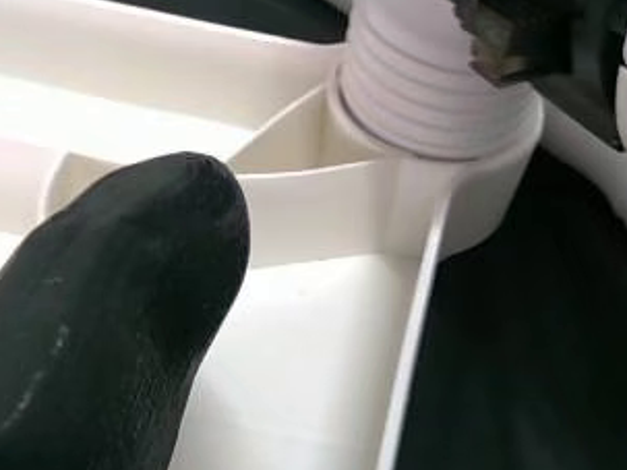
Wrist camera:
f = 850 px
Input: Along the camera's viewing axis, how much farther is the spot at (104, 27) than the spot at (172, 247)? No need to be exact.
Output: about 14cm
Input: Does the spot at (81, 317) appear deeper in the image than the spot at (603, 11)?
Output: no
Input: How much distance separates the camera from the spot at (114, 73)? No need to be exact.
Output: about 22cm
Input: What's the depth to the spot at (90, 324)? No need to be exact.
Output: about 7cm
Input: Let me check the distance from the spot at (398, 230) to the spot at (90, 324). No need to be exact.
Output: about 13cm
Input: Range to the spot at (398, 230)? No need to be exact.
Output: about 19cm
